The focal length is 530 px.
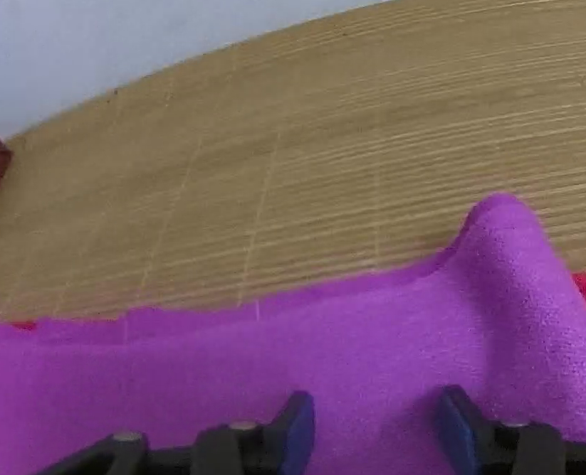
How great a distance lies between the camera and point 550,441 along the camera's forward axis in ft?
0.28

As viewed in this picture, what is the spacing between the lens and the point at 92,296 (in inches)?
10.78

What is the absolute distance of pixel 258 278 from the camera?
0.23 metres

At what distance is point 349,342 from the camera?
16.2 centimetres

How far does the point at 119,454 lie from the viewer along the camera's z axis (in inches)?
3.36
